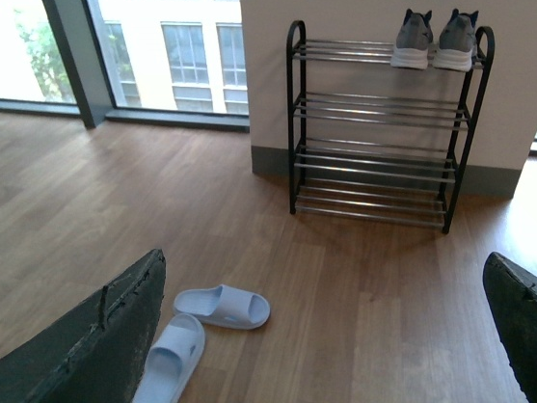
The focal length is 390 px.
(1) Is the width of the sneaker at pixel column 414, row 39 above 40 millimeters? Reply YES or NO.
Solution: YES
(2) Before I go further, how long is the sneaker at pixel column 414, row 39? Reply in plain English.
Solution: Along its longest axis, the sneaker at pixel column 414, row 39 measures 111 millimeters.
